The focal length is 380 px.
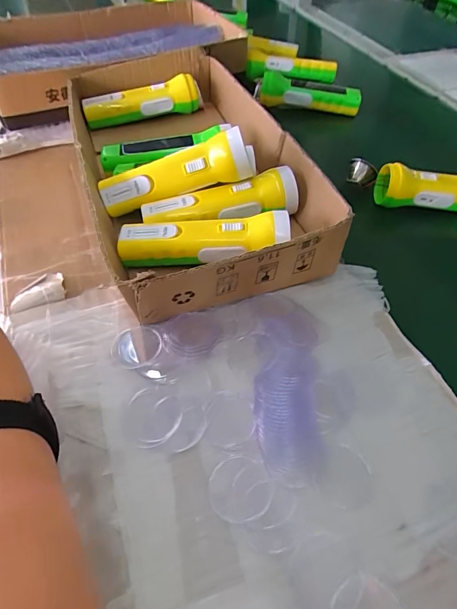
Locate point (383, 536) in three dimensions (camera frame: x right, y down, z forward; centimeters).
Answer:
(10.2, 15.2, 25.0)

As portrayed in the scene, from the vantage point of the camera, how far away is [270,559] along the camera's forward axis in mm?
244

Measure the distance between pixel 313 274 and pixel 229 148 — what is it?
0.155 metres

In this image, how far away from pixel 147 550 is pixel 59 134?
549 millimetres

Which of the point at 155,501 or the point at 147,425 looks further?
the point at 147,425

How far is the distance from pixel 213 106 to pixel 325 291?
37.5 centimetres

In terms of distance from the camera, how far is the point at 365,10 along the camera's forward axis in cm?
103.7

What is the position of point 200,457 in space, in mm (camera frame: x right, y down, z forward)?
(-21, 113, 280)

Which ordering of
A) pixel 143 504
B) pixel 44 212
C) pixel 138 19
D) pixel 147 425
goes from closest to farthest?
pixel 143 504
pixel 147 425
pixel 44 212
pixel 138 19

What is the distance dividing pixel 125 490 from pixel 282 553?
0.112 metres

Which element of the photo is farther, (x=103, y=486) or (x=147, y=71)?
(x=147, y=71)

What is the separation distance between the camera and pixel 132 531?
249 mm

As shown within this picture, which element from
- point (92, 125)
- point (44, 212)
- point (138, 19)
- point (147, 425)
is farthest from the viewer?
point (138, 19)

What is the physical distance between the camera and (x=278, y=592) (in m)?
0.233

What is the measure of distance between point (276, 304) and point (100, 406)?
0.177 meters

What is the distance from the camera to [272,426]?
28.8 centimetres

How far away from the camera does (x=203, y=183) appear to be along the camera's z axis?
15.97 inches

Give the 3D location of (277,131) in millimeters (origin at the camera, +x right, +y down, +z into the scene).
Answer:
(56, -199, 438)

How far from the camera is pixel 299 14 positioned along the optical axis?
0.930 m

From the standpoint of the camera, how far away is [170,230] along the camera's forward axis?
368mm

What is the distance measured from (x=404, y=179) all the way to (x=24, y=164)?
0.495 m

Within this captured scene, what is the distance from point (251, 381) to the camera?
0.310m

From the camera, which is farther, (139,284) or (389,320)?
(389,320)
